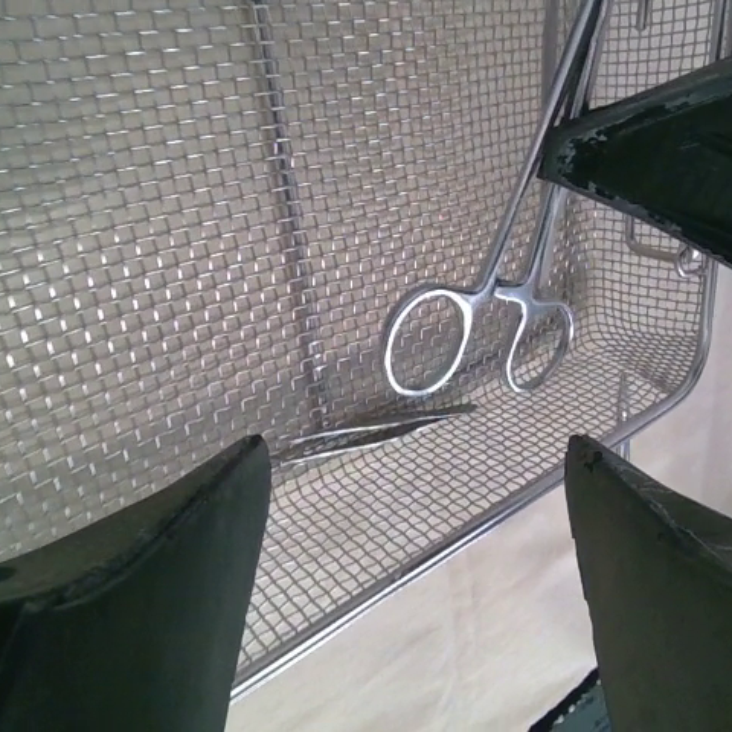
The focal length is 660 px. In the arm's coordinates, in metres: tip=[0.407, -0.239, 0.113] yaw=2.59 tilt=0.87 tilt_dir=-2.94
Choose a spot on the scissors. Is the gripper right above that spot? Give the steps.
Scissors: pixel (578, 67)
Where the gripper would land: (228, 351)
Offset right in the image: about 0.055 m
Offset up in the image: about 0.083 m
Image right, in the arm's axes = (cos(yaw), sin(yaw)) = (cos(2.59), sin(2.59)) = (-0.852, 0.524)
Image up, in the arm's axes = (-sin(yaw), cos(yaw)) = (-0.524, -0.852)
Move = offset right * image right + offset up * image up = 0.055 * (-0.852, 0.524) + 0.083 * (-0.524, -0.852) = (-0.090, -0.042) m
Target = tip + move = (0.407, -0.239) + (-0.090, -0.042) = (0.317, -0.281) m
Length of the move = sqrt((-0.090)^2 + (-0.042)^2) = 0.099 m
Lined up (within 0.02 m)? 0.099 >= 0.02, so no
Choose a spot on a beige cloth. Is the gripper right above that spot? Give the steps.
Beige cloth: pixel (465, 654)
Where the gripper would land: (228, 351)
Offset right in the image: about 0.120 m
Offset up in the image: about -0.203 m
Image right, in the arm's axes = (cos(yaw), sin(yaw)) = (cos(2.59), sin(2.59)) = (-0.852, 0.524)
Image up, in the arm's axes = (-sin(yaw), cos(yaw)) = (-0.524, -0.852)
Move = offset right * image right + offset up * image up = 0.120 * (-0.852, 0.524) + (-0.203) * (-0.524, -0.852) = (0.004, 0.236) m
Target = tip + move = (0.407, -0.239) + (0.004, 0.236) = (0.411, -0.003) m
Length of the move = sqrt(0.004^2 + 0.236^2) = 0.236 m
Lined up (within 0.02 m)? 0.236 >= 0.02, so no
